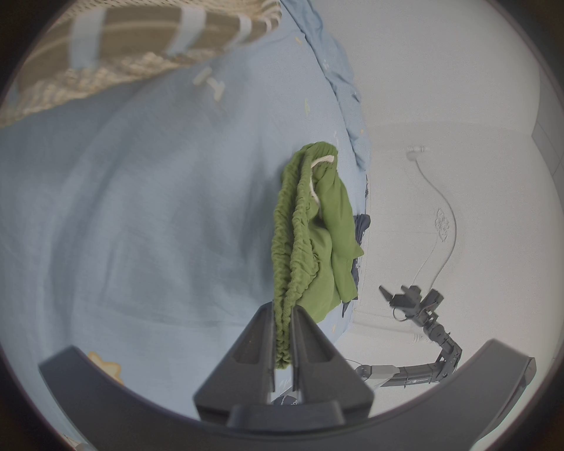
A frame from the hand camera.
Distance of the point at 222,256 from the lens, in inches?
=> 4.9 inches.
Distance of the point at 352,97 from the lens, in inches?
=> 19.7 inches.
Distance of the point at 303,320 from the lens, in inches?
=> 2.8 inches.
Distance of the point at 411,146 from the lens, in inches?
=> 38.8 inches.
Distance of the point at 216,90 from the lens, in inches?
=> 4.1 inches.
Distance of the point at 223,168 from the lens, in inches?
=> 4.8 inches.
